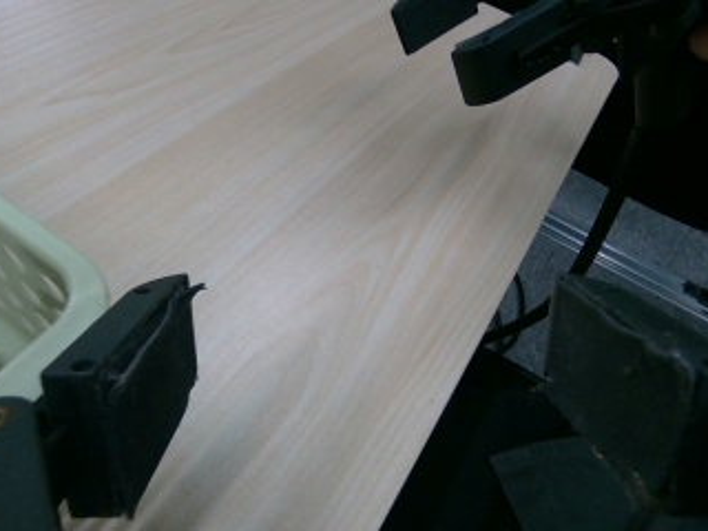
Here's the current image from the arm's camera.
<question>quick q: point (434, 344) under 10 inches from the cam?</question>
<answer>yes</answer>
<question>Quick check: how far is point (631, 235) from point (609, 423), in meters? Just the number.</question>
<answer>1.725</answer>
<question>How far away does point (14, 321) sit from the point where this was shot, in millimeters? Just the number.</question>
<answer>169</answer>
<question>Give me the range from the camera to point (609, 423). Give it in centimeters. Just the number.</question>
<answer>7.8</answer>
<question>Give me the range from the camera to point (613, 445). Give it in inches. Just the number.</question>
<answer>3.0</answer>
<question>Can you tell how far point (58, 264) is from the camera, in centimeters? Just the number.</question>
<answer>10.9</answer>
